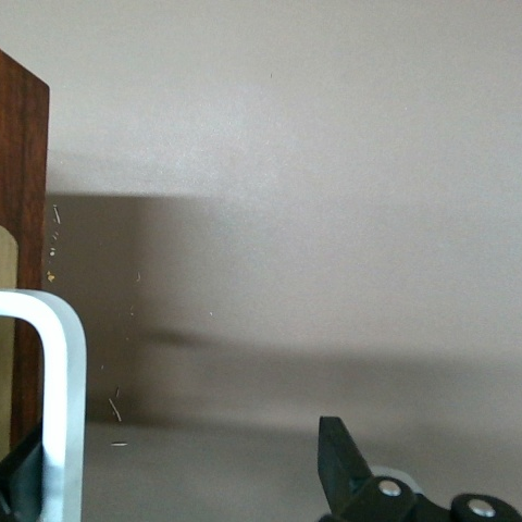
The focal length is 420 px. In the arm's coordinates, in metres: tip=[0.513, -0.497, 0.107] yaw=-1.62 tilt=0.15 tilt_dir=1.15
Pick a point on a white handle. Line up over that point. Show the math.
White handle: at (46, 310)
Spot straight below the gripper: (230, 352)
Offset right in the picture ≈ -0.036 m
Offset up in the picture ≈ 0.051 m
Picture right, in the arm's axes = (cos(yaw), sin(yaw)) = (cos(-1.62), sin(-1.62)) = (-0.049, -0.999)
Picture up, in the arm's axes = (-sin(yaw), cos(yaw)) = (0.999, -0.049)
Move = offset right * picture right + offset up * picture up = -0.036 * (-0.049, -0.999) + 0.051 * (0.999, -0.049) = (0.053, 0.033) m
New position = tip + move = (0.513, -0.497) + (0.053, 0.033) = (0.566, -0.464) m
Length of the move = sqrt(0.053^2 + 0.033^2) = 0.062 m
Lined up before moving (within 0.02 m)? 0.062 >= 0.02, so no
